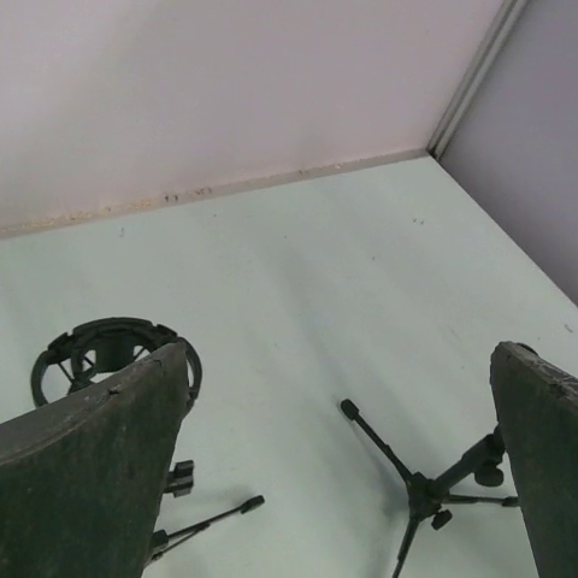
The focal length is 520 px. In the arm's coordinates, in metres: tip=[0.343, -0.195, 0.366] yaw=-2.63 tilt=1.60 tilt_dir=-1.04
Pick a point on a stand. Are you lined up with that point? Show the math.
Stand: pixel (431, 496)
Spot straight below the gripper: below the picture
Offset right in the picture ≈ 0.190 m
Offset up in the picture ≈ 0.094 m
Picture right, in the arm's axes = (cos(yaw), sin(yaw)) = (cos(-2.63), sin(-2.63)) = (-0.872, -0.490)
Picture up, in the arm's axes = (-sin(yaw), cos(yaw)) = (0.490, -0.872)
Move = offset right × picture right + offset up × picture up = 0.190 × (-0.872, -0.490) + 0.094 × (0.490, -0.872) = (-0.120, -0.175) m
Target = tip + move = (0.343, -0.195) + (-0.120, -0.175) = (0.223, -0.370) m
Length of the move = √((-0.120)² + (-0.175)²) = 0.212 m
Lined up (within 0.02 m)? 0.212 ≥ 0.02, so no
